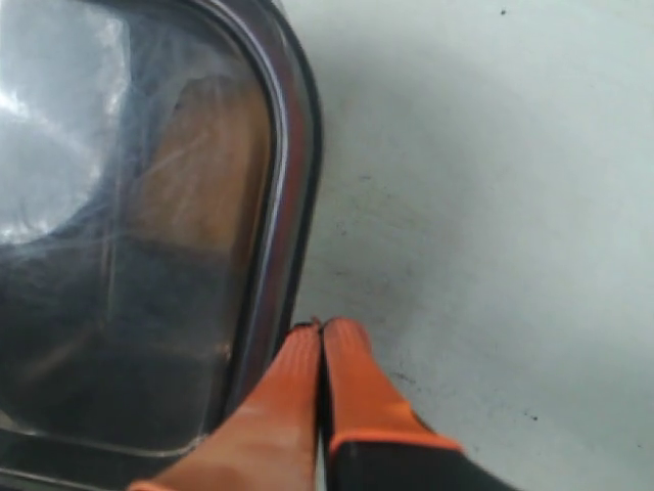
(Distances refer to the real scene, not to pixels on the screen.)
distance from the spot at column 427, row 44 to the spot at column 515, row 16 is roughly 0.030 m
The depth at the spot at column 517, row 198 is 0.177 m.
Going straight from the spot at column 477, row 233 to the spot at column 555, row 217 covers 0.026 m.
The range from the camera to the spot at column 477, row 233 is 0.180 m.
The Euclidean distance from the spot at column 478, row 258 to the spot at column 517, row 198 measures 0.025 m.
